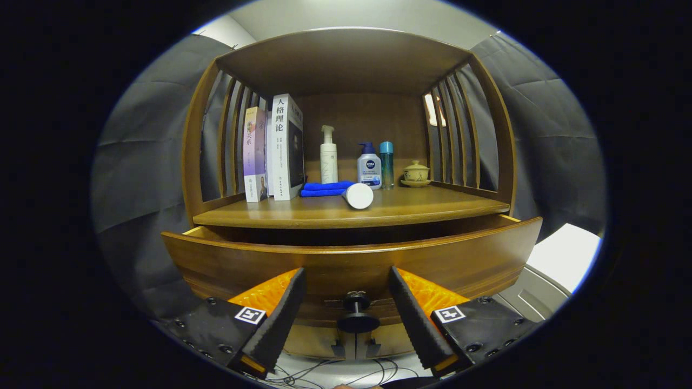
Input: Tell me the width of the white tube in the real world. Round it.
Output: Approximately 4 centimetres.
